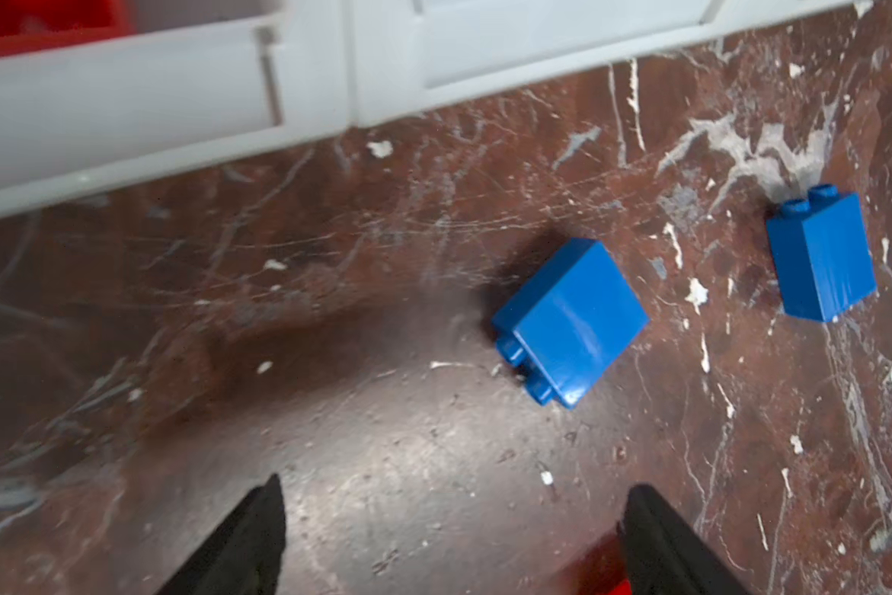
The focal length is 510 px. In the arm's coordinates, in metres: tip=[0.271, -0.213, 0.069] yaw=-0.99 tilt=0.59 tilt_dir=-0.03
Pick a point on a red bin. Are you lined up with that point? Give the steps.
Red bin: at (1, 145)
Where the gripper would land: (380, 409)
Error right in the image ≈ -0.075 m
Error up in the image ≈ 0.063 m
Image right, in the arm's axes = (cos(yaw), sin(yaw)) = (cos(-0.99), sin(-0.99)) = (0.549, -0.836)
Image up, in the arm's axes = (-sin(yaw), cos(yaw)) = (0.836, 0.549)
Move = error right × image right + error up × image up = -0.075 × (0.549, -0.836) + 0.063 × (0.836, 0.549) = (0.011, 0.097) m
New position = tip + move = (0.271, -0.213) + (0.011, 0.097) = (0.282, -0.116) m
Distance to move = √(0.011² + 0.097²) = 0.098 m
Lined up (within 0.02 m)? 0.098 ≥ 0.02, so no
